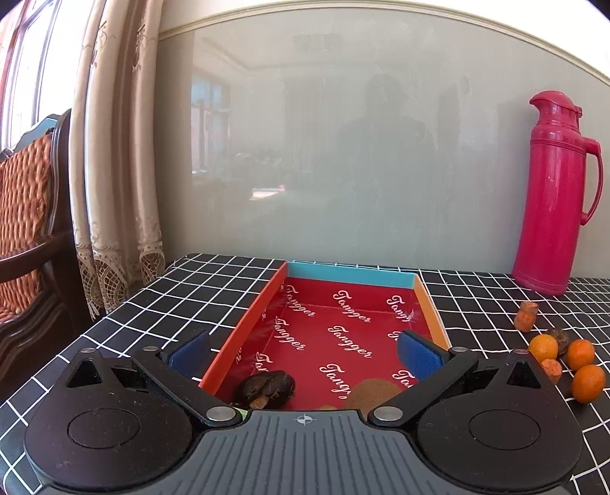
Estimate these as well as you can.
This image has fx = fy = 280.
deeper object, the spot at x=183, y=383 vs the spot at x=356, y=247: spot at x=356, y=247
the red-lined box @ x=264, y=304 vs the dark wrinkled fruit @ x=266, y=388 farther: red-lined box
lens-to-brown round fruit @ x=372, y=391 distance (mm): 173
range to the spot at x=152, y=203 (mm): 530
